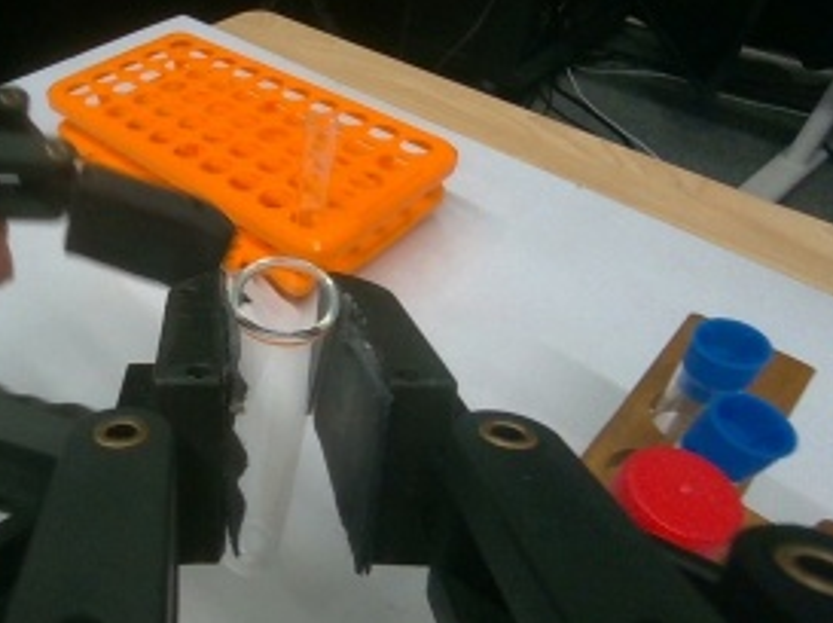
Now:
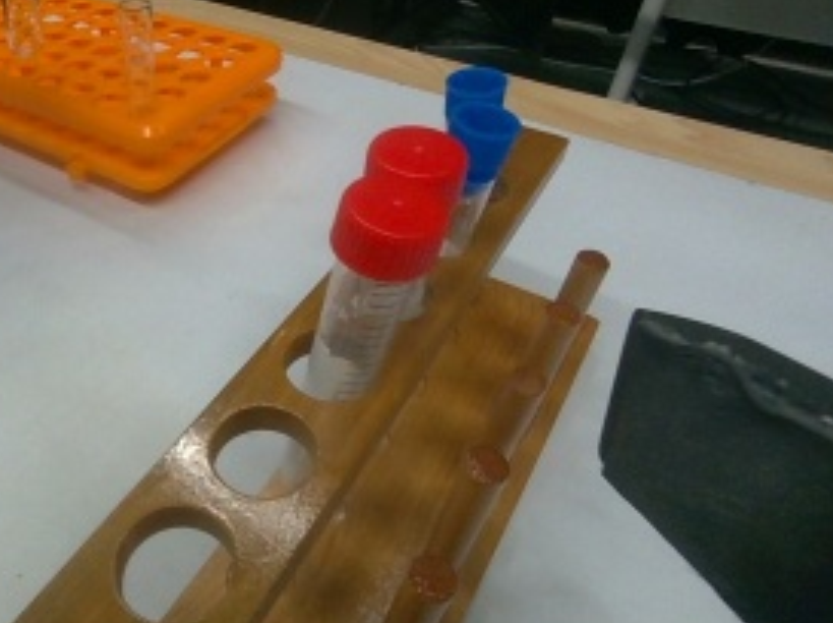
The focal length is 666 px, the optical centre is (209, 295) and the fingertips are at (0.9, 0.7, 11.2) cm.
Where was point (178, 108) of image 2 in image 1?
[348, 216]
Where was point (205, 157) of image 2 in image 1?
[363, 263]
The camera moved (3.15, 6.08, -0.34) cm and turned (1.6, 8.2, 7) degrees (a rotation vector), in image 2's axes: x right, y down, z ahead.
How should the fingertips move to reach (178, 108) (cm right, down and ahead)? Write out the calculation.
Same point in image 1: (348, 216)
Lens distortion: small
Corrected for the turn = (348, 216) rotated by (-1.6, -8.2, -7) degrees = (241, 226)
Parallax in y = 226 - 108 = 118 px
Pixels from centre = 226 - 295 = -69 px
Depth = (focal length · move down - pixels from centre · move ahead) / parallax = (666 · 6.08 - (-69) · (-0.34)) / 118 = (4049.28 - 23.46) / 118 = 4025.82 / 118 = 34.1 cm
Right of the camera = (x - centre x) · depth / focal length = (178 - 209) · 34.1 / 666 = -1.6 cm
Down from the camera = (y - centre y) · depth / focal length = (108 - 295) · 34.1 / 666 = -9.6 cm
Offset = (right, down, depth) - fingertips = (-1.6, -9.6, 34.1) - (0.9, 0.7, 11.2) = (-2.5, -10.3, 22.9) cm
Between the fingers? no
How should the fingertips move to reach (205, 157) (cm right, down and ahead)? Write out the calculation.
Same point in image 1: (363, 263)
Lens distortion: small
Corrected for the turn = (363, 263) rotated by (-1.6, -8.2, -7) degrees = (261, 270)
Parallax in y = 270 - 157 = 113 px
Pixels from centre = 270 - 295 = -25 px
Depth = (focal length · move down - pixels from centre · move ahead) / parallax = (666 · 6.08 - (-25) · (-0.34)) / 113 = (4049.28 - 8.5) / 113 = 4040.78 / 113 = 35.8 cm
Right of the camera = (x - centre x) · depth / focal length = (205 - 209) · 35.8 / 666 = -0.2 cm
Down from the camera = (y - centre y) · depth / focal length = (157 - 295) · 35.8 / 666 = -7.4 cm
Offset = (right, down, depth) - fingertips = (-0.2, -7.4, 35.8) - (0.9, 0.7, 11.2) = (-1.1, -8.1, 24.6) cm
Between the fingers? no
